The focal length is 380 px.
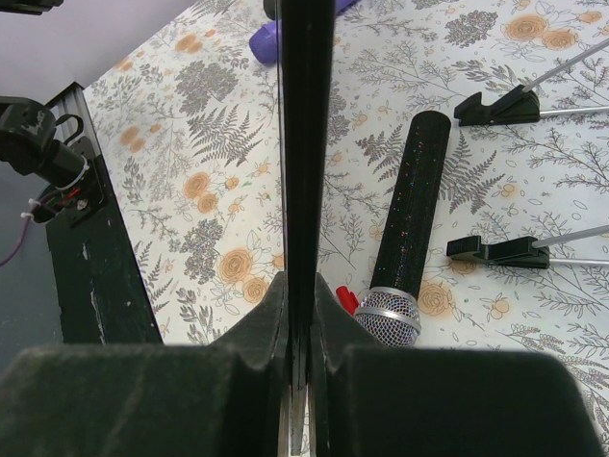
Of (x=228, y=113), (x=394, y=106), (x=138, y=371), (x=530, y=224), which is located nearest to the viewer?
(x=138, y=371)

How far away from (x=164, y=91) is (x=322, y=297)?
0.635m

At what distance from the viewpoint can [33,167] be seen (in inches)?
20.92

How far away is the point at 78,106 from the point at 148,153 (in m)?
0.308

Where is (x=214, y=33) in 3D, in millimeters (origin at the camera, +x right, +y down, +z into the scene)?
(-162, -350, 677)

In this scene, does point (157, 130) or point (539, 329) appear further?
point (157, 130)

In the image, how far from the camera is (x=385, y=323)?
0.889ft

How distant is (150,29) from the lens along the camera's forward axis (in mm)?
793

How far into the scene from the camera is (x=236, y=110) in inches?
21.27

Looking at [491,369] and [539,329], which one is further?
[539,329]

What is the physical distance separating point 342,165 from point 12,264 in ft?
1.740

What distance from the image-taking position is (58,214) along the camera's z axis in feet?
1.938

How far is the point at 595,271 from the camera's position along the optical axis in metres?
0.277

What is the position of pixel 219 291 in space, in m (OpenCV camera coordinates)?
(-0.089, 0.067, 0.399)

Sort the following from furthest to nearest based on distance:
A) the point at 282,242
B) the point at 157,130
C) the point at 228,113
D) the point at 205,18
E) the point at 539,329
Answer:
the point at 205,18, the point at 157,130, the point at 228,113, the point at 282,242, the point at 539,329

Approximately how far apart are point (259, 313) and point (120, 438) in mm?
71

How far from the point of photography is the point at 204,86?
1.980 feet

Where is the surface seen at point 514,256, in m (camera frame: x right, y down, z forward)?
(0.154, 0.021, 0.275)

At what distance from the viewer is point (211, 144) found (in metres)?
0.524

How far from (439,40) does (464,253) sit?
0.295 m

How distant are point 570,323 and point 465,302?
71 mm

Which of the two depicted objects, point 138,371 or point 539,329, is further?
point 539,329

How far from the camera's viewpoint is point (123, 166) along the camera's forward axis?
22.95 inches
